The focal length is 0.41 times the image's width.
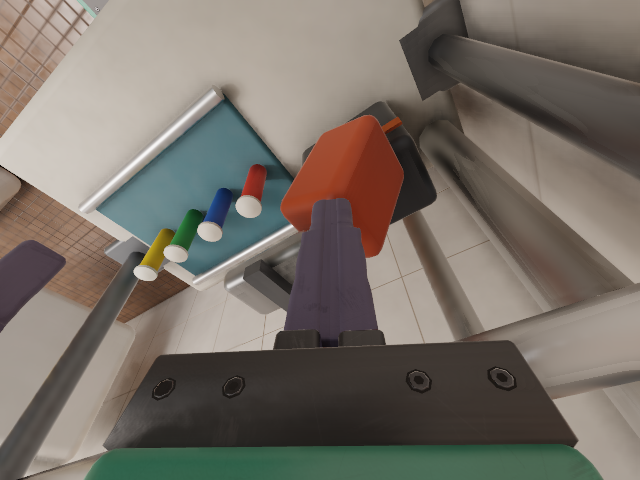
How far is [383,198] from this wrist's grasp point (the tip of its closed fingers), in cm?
6.7

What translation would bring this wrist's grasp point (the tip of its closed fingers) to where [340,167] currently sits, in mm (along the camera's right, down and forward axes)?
(6, -32, 22)

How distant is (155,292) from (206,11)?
1911mm

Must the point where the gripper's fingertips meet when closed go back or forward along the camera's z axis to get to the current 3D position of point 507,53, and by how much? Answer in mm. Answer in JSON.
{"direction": "forward", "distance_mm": 53}

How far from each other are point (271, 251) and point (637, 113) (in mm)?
200

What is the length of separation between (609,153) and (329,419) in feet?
0.604

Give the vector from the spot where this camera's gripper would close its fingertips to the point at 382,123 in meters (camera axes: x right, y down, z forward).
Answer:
(0.063, -0.114, 0.145)

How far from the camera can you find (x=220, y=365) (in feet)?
0.202

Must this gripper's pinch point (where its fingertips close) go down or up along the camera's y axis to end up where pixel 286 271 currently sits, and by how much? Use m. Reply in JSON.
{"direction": "down", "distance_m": 0.038}

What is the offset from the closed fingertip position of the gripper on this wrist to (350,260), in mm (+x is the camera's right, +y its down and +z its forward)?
(4, 25, -61)

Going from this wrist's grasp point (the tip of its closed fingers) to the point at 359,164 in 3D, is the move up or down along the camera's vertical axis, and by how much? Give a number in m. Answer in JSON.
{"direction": "up", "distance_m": 0.036}

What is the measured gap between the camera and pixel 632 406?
0.143m

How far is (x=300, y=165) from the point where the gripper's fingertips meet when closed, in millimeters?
280

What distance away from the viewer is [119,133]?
1.262 feet

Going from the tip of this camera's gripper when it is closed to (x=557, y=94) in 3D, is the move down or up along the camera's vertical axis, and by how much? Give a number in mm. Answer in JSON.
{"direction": "up", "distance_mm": 70}

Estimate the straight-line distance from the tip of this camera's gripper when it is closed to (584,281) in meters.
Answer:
0.166

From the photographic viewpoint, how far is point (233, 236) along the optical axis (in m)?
0.502

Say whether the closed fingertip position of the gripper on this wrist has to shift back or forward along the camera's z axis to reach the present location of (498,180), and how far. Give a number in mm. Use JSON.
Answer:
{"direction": "forward", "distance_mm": 97}

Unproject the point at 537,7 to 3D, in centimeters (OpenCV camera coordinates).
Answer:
(16.1, -17.2, 20.6)

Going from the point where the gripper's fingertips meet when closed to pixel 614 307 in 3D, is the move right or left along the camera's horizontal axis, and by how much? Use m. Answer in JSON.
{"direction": "right", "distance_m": 0.091}
